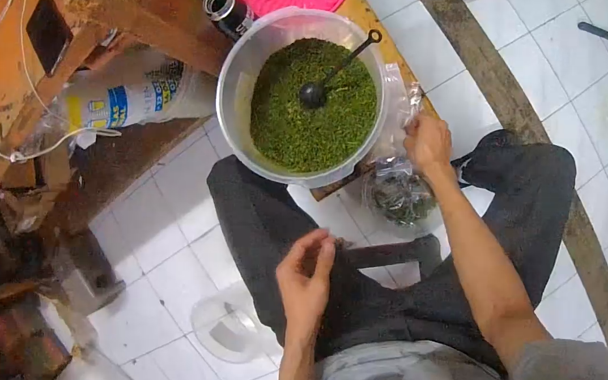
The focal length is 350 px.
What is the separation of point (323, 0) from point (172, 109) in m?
0.453

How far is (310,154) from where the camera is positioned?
0.553 meters

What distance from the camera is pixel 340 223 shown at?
3.985ft

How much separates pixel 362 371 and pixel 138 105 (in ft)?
2.433

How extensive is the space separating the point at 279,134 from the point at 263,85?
0.332 ft

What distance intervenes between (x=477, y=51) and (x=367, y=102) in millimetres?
746

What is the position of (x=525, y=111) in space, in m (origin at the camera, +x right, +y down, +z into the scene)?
(0.754, -0.264, 1.007)

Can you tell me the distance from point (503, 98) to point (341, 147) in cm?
79.9

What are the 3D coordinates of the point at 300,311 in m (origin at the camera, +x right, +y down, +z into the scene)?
(-0.009, 0.155, 0.430)

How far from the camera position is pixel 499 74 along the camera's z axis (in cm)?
100.3

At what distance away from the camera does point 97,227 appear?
4.380 feet

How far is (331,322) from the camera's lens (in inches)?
21.37

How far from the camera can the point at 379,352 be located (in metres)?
0.465

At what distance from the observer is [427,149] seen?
554mm

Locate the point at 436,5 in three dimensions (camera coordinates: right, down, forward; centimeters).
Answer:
(43.5, -64.0, 102.3)

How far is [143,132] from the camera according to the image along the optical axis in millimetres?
1210

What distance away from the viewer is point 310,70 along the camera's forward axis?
567 mm
